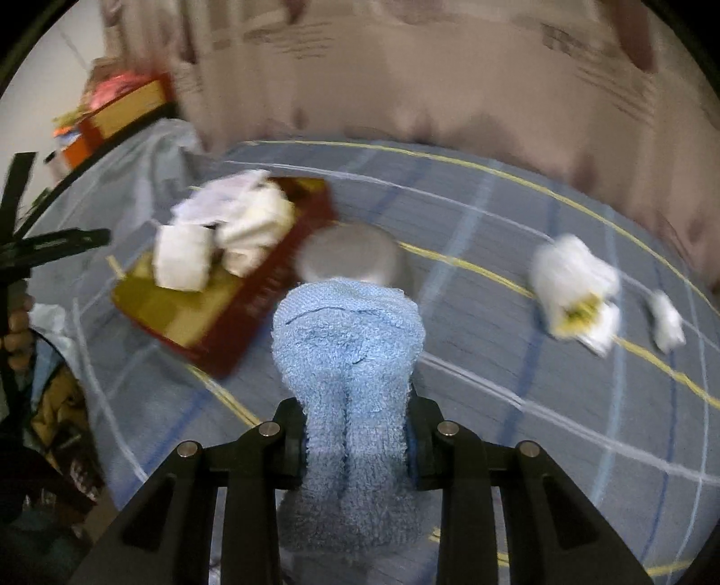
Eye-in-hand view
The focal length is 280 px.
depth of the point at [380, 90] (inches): 14.8
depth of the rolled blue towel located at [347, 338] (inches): 4.0
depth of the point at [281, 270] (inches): 9.5
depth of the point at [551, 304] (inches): 7.5
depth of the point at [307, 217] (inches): 10.3
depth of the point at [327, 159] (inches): 17.1
